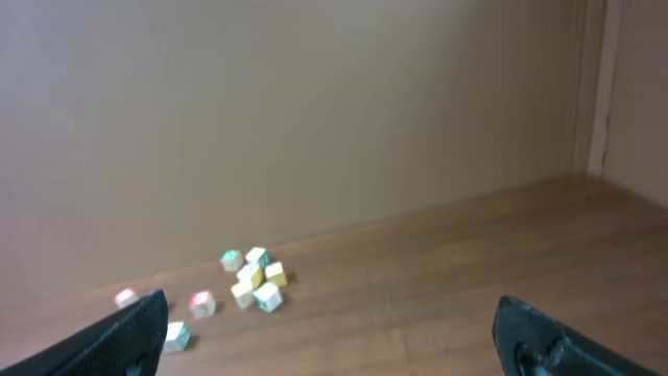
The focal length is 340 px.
(1) Tell me how far into the scene the point at 198,257 sits, measured from the camera.
Solution: The estimated depth of the point at 198,257 from the camera is 28.8 inches.
(2) The point at 185,225 and the point at 582,272: which one is nearer to the camera?
Solution: When the point at 185,225 and the point at 582,272 are compared by distance to the camera, the closer is the point at 582,272.
(3) How far is the point at 582,272 located from the point at 185,225?
Solution: Measured in 3D, the distance from the point at 582,272 to the point at 185,225 is 27.3 inches.
(4) distance camera the point at 292,218
Solution: The depth of the point at 292,218 is 27.9 inches.
(5) In this photo, does the point at 630,189 lie less than 10 inches from the point the shot was taken from?
Solution: No.
(6) How distant is the point at 630,189 from the point at 292,218?
Solution: The vector from the point at 292,218 to the point at 630,189 has a length of 25.1 inches.
